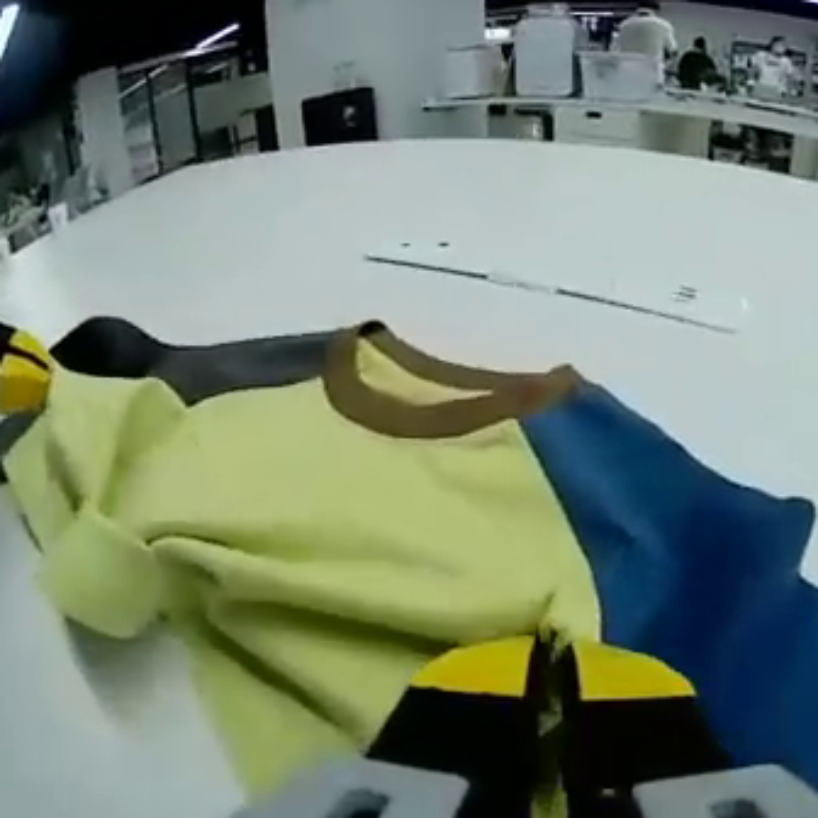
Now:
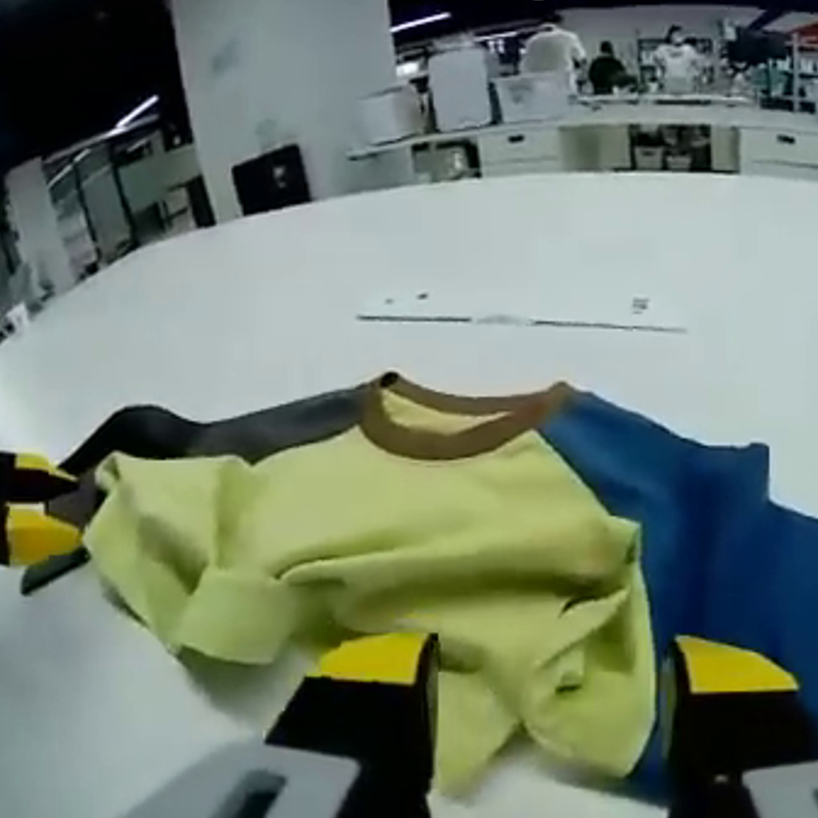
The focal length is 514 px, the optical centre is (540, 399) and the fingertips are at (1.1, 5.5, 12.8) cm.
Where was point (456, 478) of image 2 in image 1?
[408, 464]
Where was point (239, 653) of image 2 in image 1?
[96, 616]
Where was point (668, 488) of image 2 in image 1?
[665, 533]
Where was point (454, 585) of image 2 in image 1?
[348, 615]
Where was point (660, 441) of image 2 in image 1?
[672, 466]
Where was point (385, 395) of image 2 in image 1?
[361, 346]
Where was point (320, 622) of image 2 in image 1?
[195, 610]
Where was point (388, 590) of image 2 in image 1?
[254, 599]
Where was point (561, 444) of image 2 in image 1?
[543, 444]
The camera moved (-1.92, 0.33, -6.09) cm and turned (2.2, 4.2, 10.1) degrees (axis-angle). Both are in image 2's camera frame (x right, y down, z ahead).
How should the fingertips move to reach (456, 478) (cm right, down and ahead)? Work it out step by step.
In image 1: (408, 464)
Lens distortion: small
With the camera's turn undone = (408, 464) rotated by (-2.2, -4.2, -10.1) degrees = (382, 512)
Parallax in x = 382 - 456 = -74 px
Pixels from centre = 382 - 540 = -158 px
Depth = (focal length × move right - pixels from centre × move ahead) / parallax = (514 × (-1.92) - (-158) × (-6.09)) / (-74) = (-986.88 - 962.22) / (-74) = -1949.1 / (-74) = 26.3 cm
Right of the camera = (x - centre x) × depth / focal length = (456 - 540) × 26.3 / 514 = -4.3 cm
Down from the camera = (y - centre y) × depth / focal length = (478 - 399) × 26.3 / 514 = 4.0 cm
From the fingertips = (right, down, depth) - fingertips = (-4.3, 4.0, 26.3) - (1.1, 5.5, 12.8) = (-5.4, -1.5, 13.5) cm
Would closing now pinch that exact spot? no
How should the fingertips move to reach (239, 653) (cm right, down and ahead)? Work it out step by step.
In image 1: (96, 616)
Lens distortion: too large to triangulate
Depth ≈ 15.0 cm
Right of the camera ≈ -11.2 cm
Down from the camera ≈ 9.5 cm
From the fingertips = (right, down, depth) - fingertips = (-11.2, 9.5, 15.0) - (1.1, 5.5, 12.8) = (-12.3, 4.0, 2.2) cm
Would closing now pinch that exact spot? no
